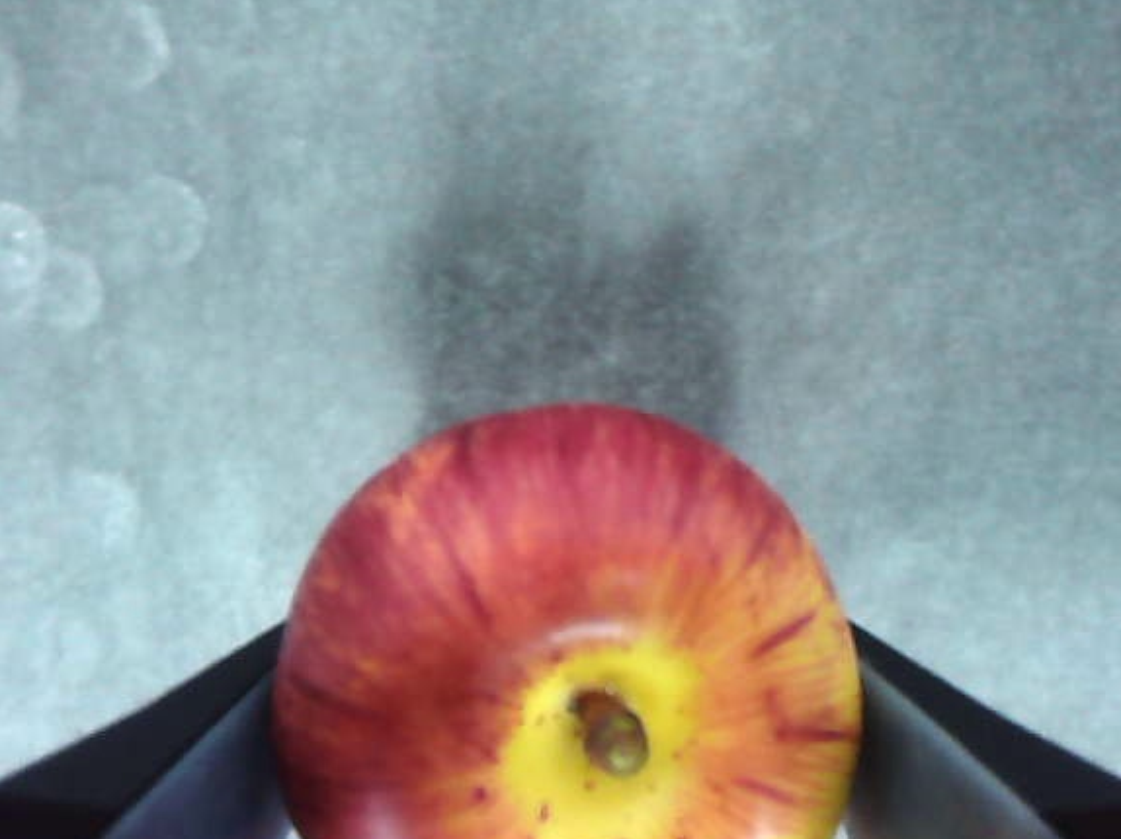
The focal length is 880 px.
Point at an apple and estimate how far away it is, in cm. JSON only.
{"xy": [569, 640], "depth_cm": 8.8}
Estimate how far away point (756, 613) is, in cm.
9.2
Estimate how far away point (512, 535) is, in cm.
8.9
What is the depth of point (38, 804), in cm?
7.1
